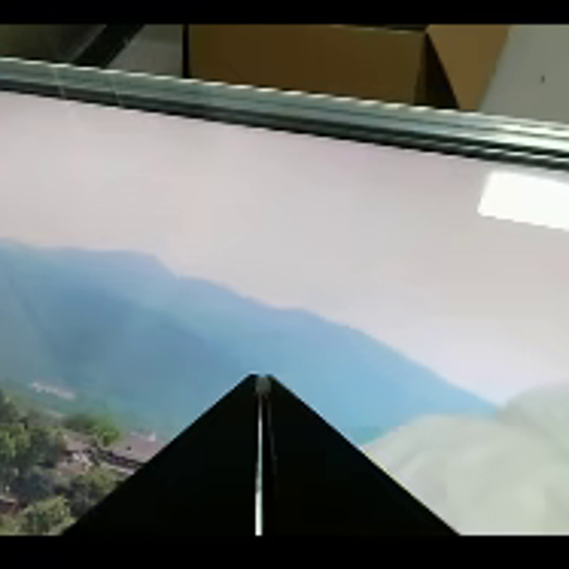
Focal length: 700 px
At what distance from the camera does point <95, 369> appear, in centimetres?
roughly 75.5 centimetres
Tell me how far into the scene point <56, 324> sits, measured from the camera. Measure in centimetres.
roughly 80.8 centimetres
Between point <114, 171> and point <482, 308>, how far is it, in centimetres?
roughly 54.8 centimetres
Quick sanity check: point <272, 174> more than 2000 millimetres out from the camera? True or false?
false
